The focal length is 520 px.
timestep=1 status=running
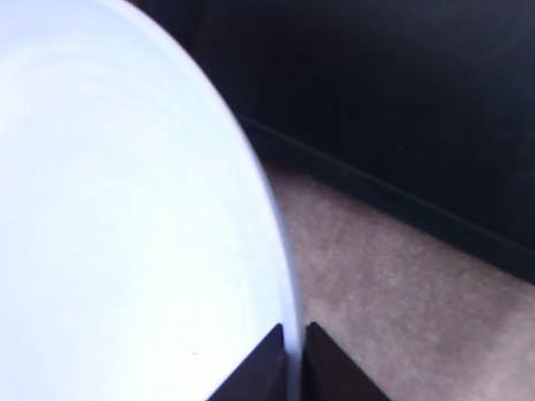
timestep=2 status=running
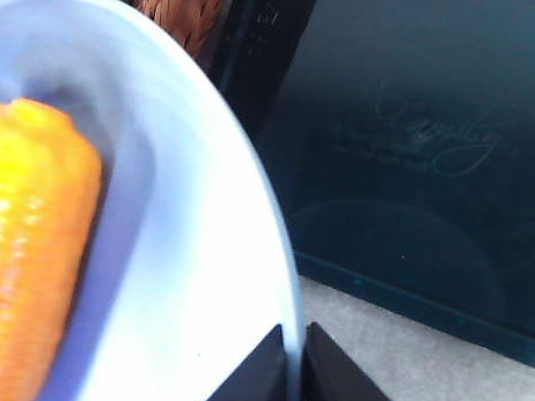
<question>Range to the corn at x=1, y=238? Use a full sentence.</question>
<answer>The distance between the lens and the corn at x=1, y=238 is 14.9 cm.</answer>
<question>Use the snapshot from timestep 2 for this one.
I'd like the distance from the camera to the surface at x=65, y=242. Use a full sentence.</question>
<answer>Along the camera's viewing axis, the surface at x=65, y=242 is 16.1 cm out.</answer>
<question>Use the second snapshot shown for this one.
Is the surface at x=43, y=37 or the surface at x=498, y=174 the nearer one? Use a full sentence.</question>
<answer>Of the surface at x=43, y=37 and the surface at x=498, y=174, nearest the camera position is the surface at x=43, y=37.</answer>
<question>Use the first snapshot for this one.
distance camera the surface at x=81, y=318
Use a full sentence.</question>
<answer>The estimated depth of the surface at x=81, y=318 from the camera is 18.1 cm.</answer>
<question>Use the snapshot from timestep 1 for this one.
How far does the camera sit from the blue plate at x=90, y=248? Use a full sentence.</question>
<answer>Measured from the camera, the blue plate at x=90, y=248 is 17.8 cm away.</answer>
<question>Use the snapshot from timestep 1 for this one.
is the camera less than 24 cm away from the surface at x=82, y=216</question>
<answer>Yep</answer>
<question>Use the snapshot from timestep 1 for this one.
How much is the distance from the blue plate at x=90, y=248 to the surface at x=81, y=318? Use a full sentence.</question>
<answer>A string stretched from the blue plate at x=90, y=248 to the surface at x=81, y=318 would measure 2.4 cm.</answer>
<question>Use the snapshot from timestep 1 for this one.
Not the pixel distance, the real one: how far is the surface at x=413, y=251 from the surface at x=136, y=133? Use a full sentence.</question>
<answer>The estimated distance from the surface at x=136, y=133 to the surface at x=413, y=251 is 11.0 cm.</answer>
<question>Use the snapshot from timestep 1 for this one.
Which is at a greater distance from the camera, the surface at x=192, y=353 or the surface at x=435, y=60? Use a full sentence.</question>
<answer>Of the surface at x=192, y=353 and the surface at x=435, y=60, the one sitting further away is the surface at x=435, y=60.</answer>
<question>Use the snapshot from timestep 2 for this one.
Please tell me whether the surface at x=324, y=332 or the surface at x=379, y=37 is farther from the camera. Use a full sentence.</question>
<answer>Between the surface at x=379, y=37 and the surface at x=324, y=332, the one that lies farther from the camera is the surface at x=379, y=37.</answer>
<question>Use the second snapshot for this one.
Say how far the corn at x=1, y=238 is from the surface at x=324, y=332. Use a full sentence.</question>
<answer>A string stretched from the corn at x=1, y=238 to the surface at x=324, y=332 would measure 9.5 cm.</answer>
